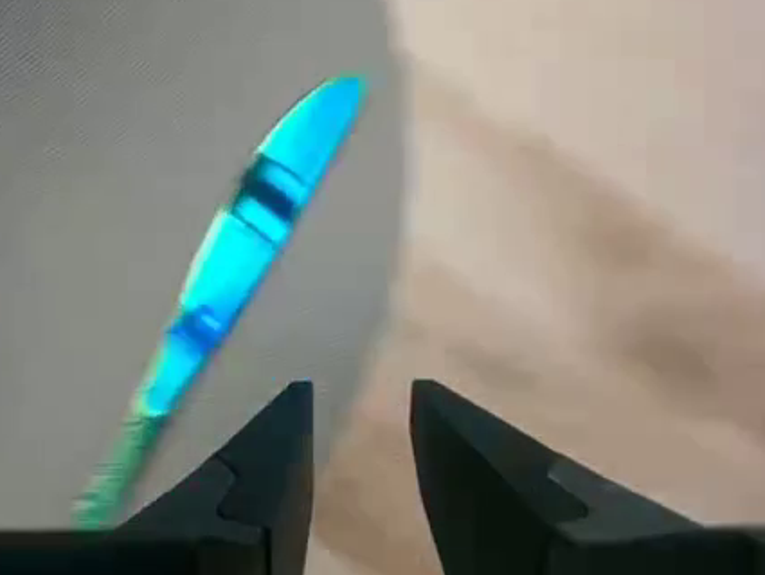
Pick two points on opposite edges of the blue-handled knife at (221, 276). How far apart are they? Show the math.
Actual size ≈ 15.9 cm
Edges: (72, 518), (344, 78)
Size in pixels = √((344 − 72)² + (518 − 78)²) = 517 px
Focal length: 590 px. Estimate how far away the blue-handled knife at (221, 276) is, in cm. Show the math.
Distance = focal length × actual size / size in pixels = 590 × 15.9 / 517 = 18.1 cm
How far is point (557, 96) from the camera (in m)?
0.18
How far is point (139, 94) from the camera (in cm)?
18.5
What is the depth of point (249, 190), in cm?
18.0
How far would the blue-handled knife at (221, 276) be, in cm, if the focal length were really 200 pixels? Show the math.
Distance = focal length × actual size / size in pixels = 200 × 15.9 / 517 = 6.2 cm
